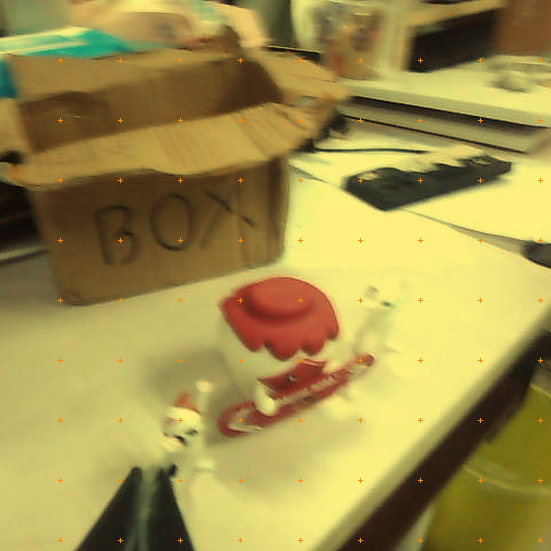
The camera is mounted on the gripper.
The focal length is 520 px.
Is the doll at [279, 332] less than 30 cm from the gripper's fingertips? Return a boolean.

true

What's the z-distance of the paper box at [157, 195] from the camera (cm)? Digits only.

37.8

